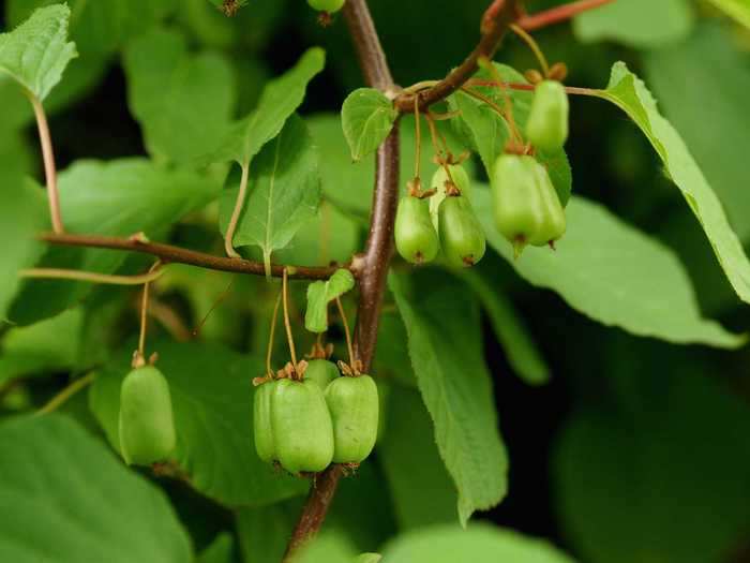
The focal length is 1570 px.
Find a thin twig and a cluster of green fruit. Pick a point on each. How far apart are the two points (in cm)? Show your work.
Thin twig: at (186, 256), depth: about 38.6 cm
Cluster of green fruit: at (510, 196), depth: about 35.7 cm
Offset in the image plane: about 7.8 cm
Depth offset = 38.6 - 35.7 = 2.9 cm
Total distance = sqrt(offset in the image plane^2 + depth offset^2) = sqrt(7.8^2 + 2.9^2) = 8.3 cm
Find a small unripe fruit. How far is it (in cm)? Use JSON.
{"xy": [146, 417], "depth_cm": 37.5}
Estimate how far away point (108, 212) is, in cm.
48.0
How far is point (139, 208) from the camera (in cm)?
48.5
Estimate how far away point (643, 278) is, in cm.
52.7
